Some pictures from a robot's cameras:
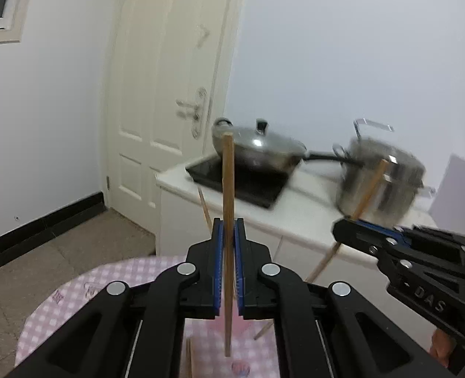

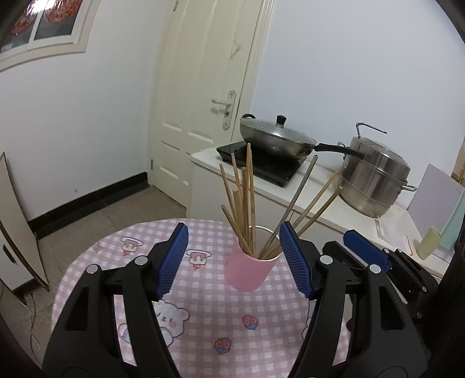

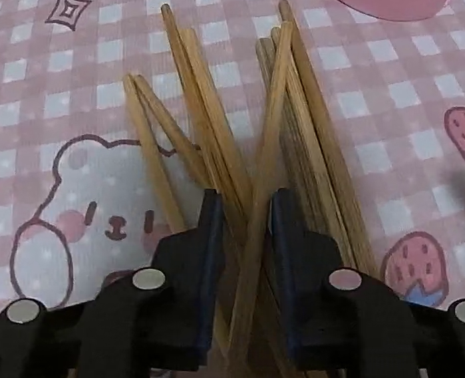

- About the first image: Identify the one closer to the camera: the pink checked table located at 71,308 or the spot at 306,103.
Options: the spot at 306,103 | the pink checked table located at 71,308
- the pink checked table located at 71,308
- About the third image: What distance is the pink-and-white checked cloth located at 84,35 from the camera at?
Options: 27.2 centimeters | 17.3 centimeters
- 17.3 centimeters
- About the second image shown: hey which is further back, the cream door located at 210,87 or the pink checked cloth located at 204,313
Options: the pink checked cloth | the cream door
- the cream door
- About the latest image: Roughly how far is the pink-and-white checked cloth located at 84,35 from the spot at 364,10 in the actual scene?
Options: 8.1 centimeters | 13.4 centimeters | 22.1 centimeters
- 13.4 centimeters
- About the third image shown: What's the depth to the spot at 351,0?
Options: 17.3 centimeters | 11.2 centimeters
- 17.3 centimeters
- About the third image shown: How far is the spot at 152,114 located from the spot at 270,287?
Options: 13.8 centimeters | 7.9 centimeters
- 7.9 centimeters
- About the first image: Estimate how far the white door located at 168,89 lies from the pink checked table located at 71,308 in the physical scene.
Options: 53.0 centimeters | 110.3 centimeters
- 110.3 centimeters
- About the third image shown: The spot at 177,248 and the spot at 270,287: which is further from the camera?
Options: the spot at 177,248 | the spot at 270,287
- the spot at 270,287
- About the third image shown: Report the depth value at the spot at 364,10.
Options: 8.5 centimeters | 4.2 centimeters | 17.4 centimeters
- 17.4 centimeters
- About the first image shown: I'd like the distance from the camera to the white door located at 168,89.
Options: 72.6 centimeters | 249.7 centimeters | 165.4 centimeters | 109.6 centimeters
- 109.6 centimeters
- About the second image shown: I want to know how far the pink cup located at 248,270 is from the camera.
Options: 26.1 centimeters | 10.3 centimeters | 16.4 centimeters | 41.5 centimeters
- 26.1 centimeters
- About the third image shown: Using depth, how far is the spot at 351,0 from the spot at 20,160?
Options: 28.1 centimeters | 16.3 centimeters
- 16.3 centimeters
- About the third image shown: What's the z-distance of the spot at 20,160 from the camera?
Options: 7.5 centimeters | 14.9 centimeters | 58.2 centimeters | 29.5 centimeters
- 14.9 centimeters
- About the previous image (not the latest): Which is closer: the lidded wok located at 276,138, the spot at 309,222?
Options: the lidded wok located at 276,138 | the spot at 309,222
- the spot at 309,222
